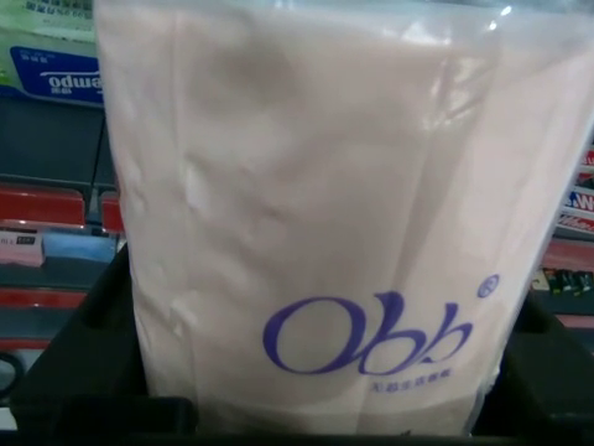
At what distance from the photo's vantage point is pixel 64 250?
68.3 cm

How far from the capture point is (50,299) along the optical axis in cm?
68.7

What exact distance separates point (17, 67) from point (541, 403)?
38.6 centimetres

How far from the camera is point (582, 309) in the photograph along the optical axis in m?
1.027

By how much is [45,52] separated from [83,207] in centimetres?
12.7

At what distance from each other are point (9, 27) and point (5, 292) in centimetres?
53.8

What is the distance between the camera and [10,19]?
0.905 ft

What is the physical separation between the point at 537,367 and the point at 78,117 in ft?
1.302

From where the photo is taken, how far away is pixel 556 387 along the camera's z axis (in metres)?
0.076

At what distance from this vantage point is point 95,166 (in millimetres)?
353

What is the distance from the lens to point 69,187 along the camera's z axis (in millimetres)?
342

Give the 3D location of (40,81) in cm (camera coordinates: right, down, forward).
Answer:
(-21.4, -11.8, 32.4)

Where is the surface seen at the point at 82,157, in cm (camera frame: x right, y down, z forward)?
(-19.2, -5.8, 35.2)

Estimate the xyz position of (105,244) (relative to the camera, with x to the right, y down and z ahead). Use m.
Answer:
(-0.339, 0.039, 0.698)

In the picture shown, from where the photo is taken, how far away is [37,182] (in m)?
0.334

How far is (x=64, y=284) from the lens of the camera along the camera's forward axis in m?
0.682

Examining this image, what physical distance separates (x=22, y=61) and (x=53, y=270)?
47.9cm
